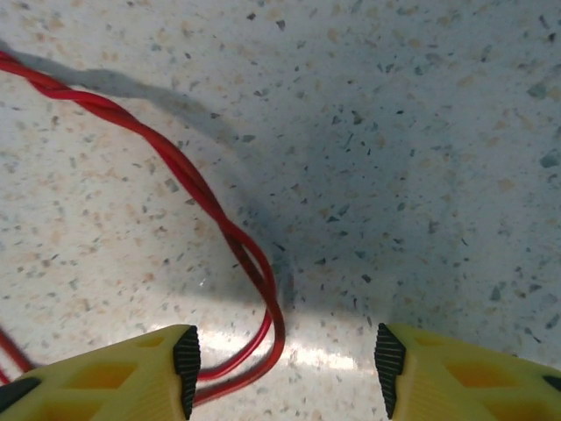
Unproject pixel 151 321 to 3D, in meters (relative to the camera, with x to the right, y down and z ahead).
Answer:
(-0.045, 0.037, 0.117)

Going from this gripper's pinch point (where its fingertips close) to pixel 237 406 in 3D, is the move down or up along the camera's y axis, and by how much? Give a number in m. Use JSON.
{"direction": "down", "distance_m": 0.031}

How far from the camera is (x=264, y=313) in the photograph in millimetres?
108

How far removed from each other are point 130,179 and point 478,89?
102 mm

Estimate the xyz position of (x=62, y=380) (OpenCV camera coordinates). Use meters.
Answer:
(-0.041, 0.031, 0.064)

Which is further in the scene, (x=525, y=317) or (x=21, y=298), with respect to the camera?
(x=21, y=298)

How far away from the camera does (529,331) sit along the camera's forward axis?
0.093 metres

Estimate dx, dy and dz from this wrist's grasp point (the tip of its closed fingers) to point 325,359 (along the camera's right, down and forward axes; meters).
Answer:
(0.012, 0.011, 0.013)

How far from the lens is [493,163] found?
87mm

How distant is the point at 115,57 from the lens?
0.333 feet

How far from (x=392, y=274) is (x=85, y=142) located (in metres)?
0.103

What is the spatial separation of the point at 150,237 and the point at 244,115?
1.95 inches

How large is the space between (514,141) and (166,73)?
0.096 meters

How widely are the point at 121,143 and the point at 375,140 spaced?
7.6 centimetres

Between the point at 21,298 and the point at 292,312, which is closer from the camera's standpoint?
the point at 292,312

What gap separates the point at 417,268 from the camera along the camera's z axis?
96 mm

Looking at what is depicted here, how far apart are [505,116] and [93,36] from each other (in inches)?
4.60

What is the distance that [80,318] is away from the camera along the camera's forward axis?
122mm

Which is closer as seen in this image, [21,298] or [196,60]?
[196,60]

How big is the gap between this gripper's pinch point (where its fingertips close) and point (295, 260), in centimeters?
2.3

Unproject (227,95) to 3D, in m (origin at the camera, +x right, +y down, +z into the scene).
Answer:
(-0.015, -0.034, 0.097)

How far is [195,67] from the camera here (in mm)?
97

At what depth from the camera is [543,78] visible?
0.081 metres

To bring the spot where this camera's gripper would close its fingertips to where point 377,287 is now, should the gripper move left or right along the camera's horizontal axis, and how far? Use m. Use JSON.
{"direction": "right", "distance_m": 0.026}

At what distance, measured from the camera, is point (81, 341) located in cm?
12.4
